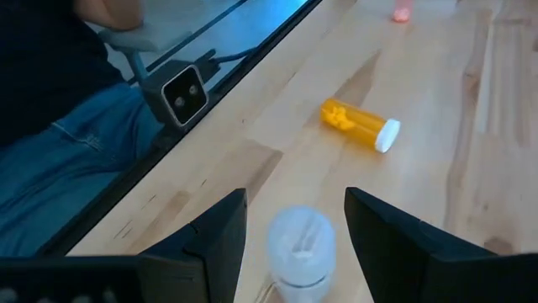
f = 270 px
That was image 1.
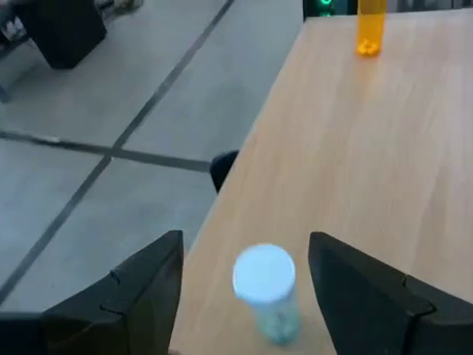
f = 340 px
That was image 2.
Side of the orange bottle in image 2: right.
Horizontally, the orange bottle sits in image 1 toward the right.
